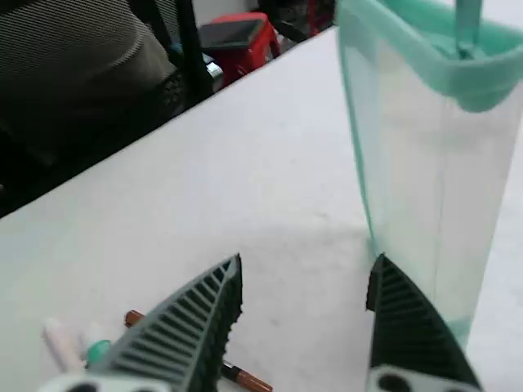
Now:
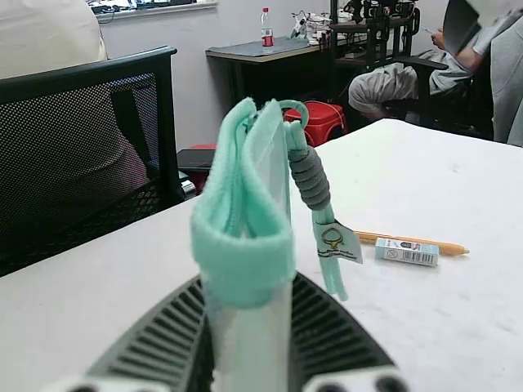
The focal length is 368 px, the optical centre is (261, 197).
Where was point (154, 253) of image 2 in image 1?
[195, 150]
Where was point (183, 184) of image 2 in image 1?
[209, 68]
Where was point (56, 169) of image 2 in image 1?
[81, 66]
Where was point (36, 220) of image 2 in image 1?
[74, 120]
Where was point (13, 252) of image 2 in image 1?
[61, 152]
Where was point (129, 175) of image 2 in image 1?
[152, 65]
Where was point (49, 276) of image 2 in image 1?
[104, 178]
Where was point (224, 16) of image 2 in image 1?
out of view
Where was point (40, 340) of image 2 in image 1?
[112, 235]
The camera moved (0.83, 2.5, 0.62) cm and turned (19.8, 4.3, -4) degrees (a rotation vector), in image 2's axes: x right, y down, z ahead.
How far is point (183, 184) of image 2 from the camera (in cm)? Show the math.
Same point in image 1: (209, 68)
Lens distortion: small
Corrected for the turn = (209, 68) rotated by (-19.8, -4.3, 4) degrees = (189, 195)
Parallax in y = 195 - 184 = 11 px
Pixels from centre = 195 - 197 = -2 px
Depth = (focal length * move down - pixels from centre * move ahead) / parallax = (368 * 2.5 - (-2) * 0.62) / 11 = (920 - (-1.24)) / 11 = 921.24 / 11 = 83.7 cm
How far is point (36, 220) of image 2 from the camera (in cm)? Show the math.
Same point in image 1: (74, 120)
Lens distortion: small
Corrected for the turn = (74, 120) rotated by (-19.8, -4.3, 4) degrees = (43, 234)
Parallax in y = 234 - 220 = 14 px
Pixels from centre = 234 - 197 = 37 px
Depth = (focal length * move down - pixels from centre * move ahead) / parallax = (368 * 2.5 - 37 * 0.62) / 14 = (920 - 22.94) / 14 = 897.06 / 14 = 64.1 cm
